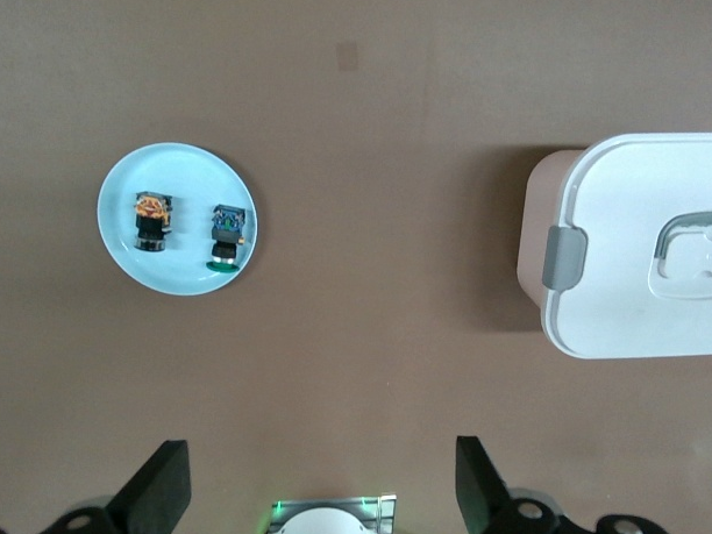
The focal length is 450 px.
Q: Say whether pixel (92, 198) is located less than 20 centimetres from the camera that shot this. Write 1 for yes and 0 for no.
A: 0
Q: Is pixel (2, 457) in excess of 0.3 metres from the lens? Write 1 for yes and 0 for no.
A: 1
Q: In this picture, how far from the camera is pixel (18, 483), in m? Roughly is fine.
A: ~0.64 metres.
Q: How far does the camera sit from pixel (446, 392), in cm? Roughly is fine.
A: ~66 centimetres.
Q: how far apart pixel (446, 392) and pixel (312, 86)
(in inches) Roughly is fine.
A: ~18 inches.
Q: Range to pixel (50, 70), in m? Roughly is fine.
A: ~0.49 metres.
